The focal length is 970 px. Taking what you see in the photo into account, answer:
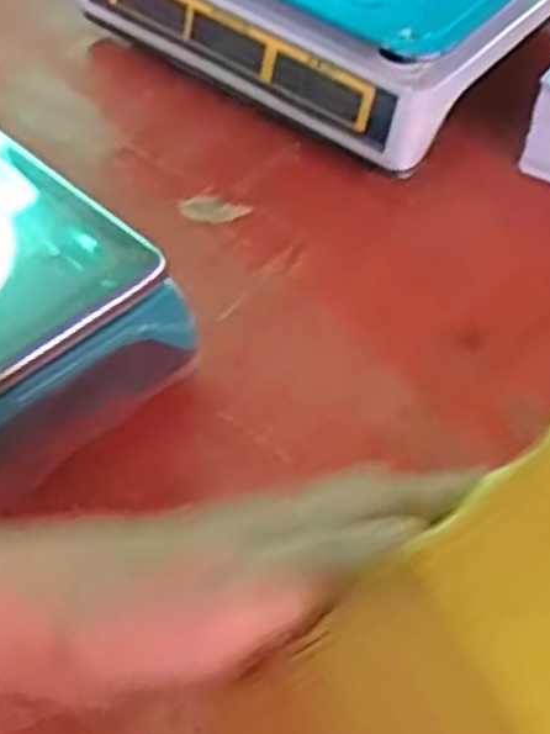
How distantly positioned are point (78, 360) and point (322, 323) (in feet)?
0.604

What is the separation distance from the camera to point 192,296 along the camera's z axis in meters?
0.621

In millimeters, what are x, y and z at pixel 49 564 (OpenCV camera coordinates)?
(-66, 58, 287)

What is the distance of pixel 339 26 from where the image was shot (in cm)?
68.4

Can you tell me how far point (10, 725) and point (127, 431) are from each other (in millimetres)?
167

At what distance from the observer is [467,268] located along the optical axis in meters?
0.657

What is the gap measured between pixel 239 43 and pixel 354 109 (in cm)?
10.9

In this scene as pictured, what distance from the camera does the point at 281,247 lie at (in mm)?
666

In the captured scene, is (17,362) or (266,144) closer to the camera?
(17,362)

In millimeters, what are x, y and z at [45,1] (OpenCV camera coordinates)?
(-192, -306, 843)

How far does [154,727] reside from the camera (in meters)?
0.452

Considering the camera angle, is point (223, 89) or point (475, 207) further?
point (223, 89)

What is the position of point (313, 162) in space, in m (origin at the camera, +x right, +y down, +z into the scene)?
(0.029, -0.153, 0.731)

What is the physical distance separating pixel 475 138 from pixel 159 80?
0.258m

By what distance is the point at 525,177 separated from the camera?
0.721 meters

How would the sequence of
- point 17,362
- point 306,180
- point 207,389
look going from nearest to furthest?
point 17,362
point 207,389
point 306,180

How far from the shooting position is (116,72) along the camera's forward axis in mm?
794

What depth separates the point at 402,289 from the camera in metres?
0.643

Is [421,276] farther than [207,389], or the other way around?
[421,276]

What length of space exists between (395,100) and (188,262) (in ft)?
0.590

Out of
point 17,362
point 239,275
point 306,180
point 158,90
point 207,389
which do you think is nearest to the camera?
point 17,362

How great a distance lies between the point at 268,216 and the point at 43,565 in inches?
17.18

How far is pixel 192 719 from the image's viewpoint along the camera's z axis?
45.5 centimetres
